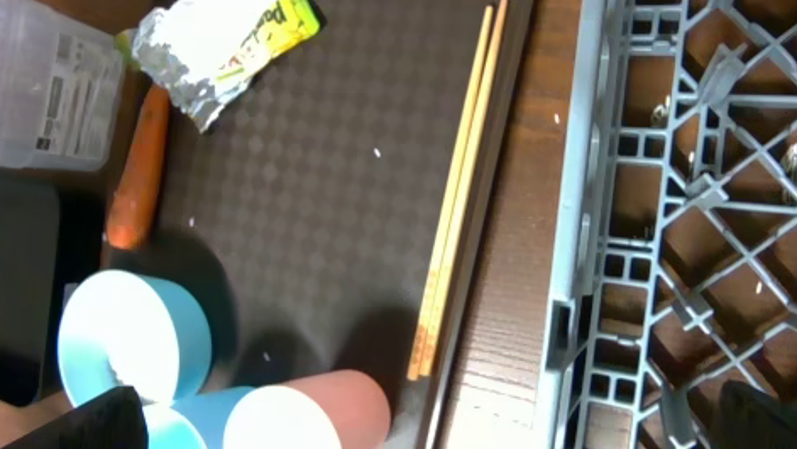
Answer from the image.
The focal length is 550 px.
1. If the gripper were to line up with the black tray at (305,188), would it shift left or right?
Hmm, left.
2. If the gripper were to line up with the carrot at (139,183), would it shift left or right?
Hmm, left.
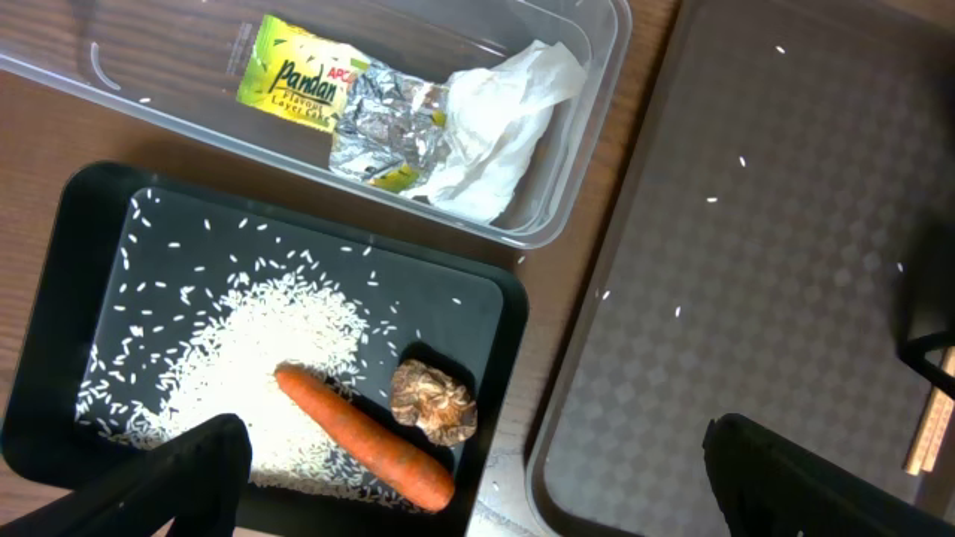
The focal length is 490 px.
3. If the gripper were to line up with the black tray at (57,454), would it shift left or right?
Hmm, left.
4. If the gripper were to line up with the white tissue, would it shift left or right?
Hmm, right.
